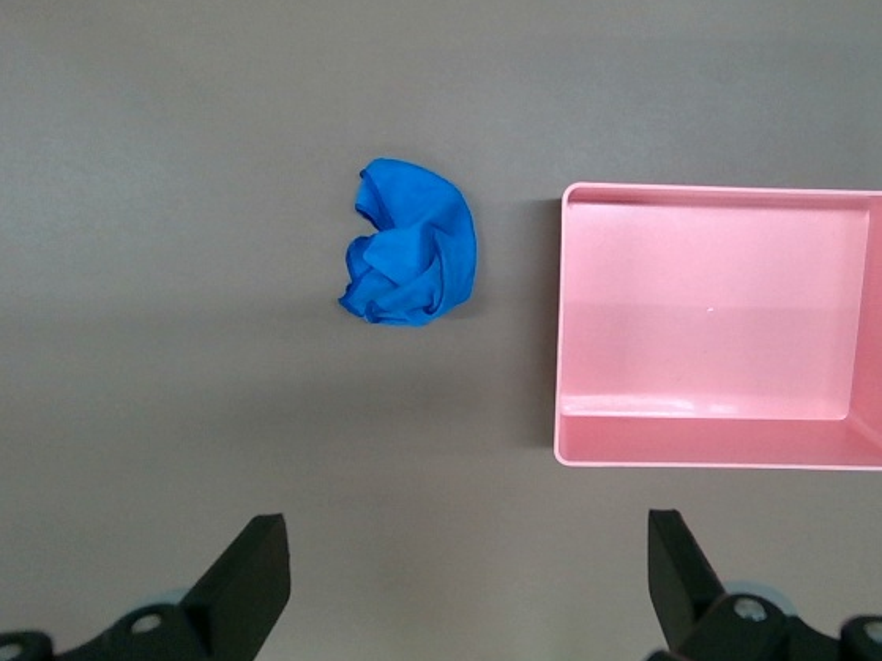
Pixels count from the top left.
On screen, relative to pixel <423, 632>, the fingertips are higher.
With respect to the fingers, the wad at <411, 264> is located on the left.
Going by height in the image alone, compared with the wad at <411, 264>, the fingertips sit lower.
